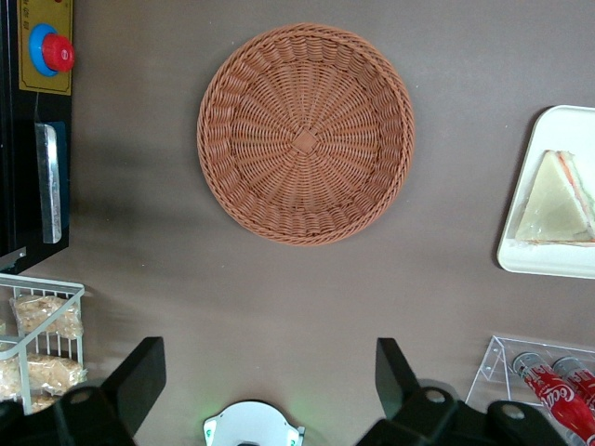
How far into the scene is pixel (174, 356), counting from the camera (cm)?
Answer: Around 66.5 cm.
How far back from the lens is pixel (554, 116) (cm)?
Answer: It's roughly 52.5 cm from the lens.
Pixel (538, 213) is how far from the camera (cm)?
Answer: It's roughly 56.8 cm from the lens.
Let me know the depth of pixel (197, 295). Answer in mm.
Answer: Somewhere near 625 mm.
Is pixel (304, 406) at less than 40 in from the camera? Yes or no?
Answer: Yes.
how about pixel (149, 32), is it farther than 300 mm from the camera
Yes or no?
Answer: Yes.
